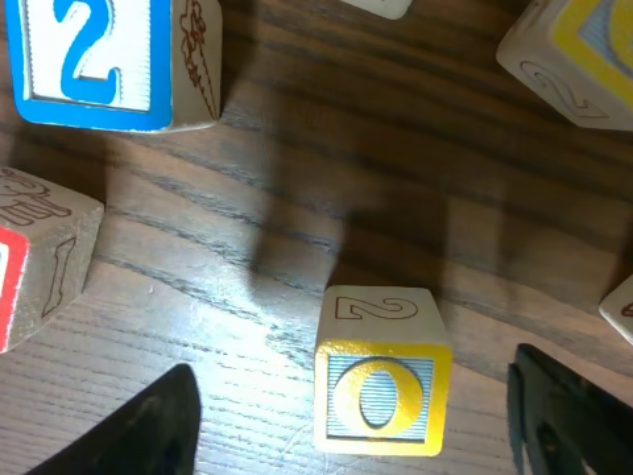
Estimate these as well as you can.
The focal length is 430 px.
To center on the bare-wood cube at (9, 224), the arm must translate left.
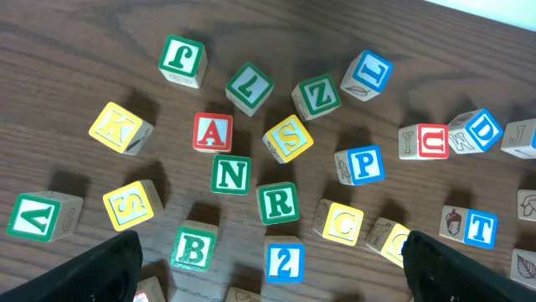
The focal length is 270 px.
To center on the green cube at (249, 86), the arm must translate left.
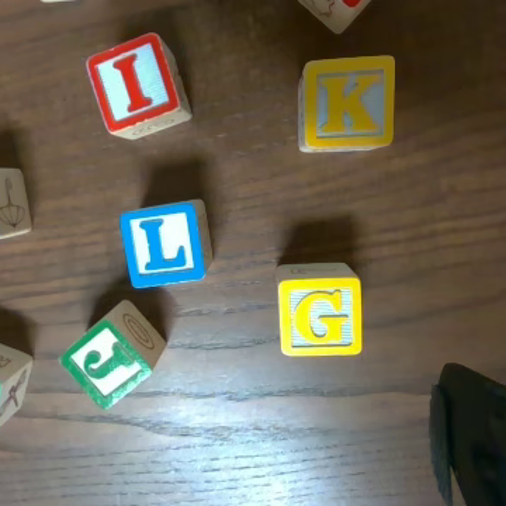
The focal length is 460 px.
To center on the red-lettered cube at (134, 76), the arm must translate left.
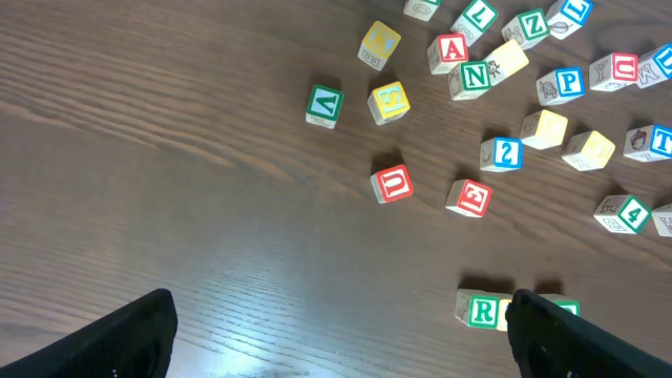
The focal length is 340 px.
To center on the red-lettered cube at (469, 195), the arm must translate right.
